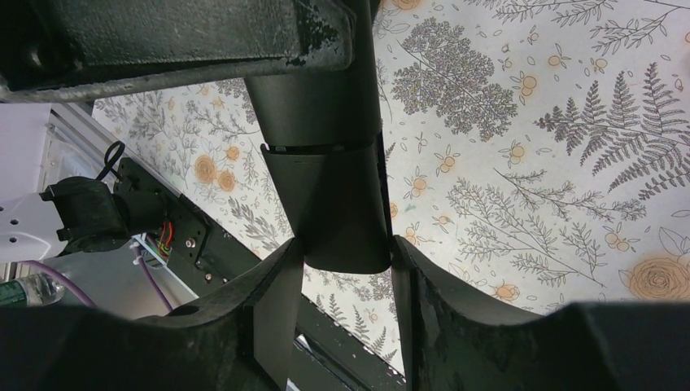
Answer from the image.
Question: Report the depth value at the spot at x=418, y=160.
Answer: About 35.6 cm

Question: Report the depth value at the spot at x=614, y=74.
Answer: About 27.9 cm

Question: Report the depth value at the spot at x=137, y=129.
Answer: About 53.2 cm

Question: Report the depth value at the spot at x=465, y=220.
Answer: About 34.5 cm

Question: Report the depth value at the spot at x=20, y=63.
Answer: About 7.9 cm

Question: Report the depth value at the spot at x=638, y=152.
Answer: About 28.0 cm

